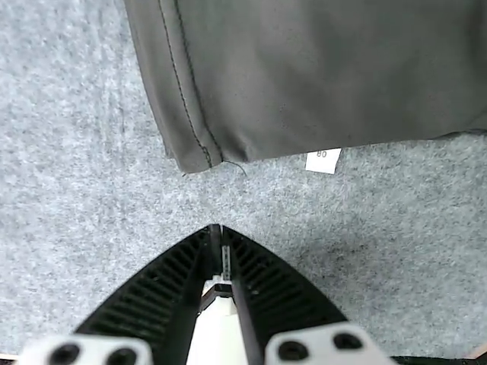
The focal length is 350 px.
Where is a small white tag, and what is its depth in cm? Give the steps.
Location: (323, 160)
Endpoints: (306, 158), (337, 161)
Size in the image = √((337 - 306)² + (161 - 158)²) = 31 px
Actual size ≈ 1.6 cm
Distance from the camera = focal length · actual size / size in the image = 350 · 1.6 / 31 = 18.1 cm
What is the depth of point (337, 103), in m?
0.166
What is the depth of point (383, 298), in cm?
22.0
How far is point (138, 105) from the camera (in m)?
0.168
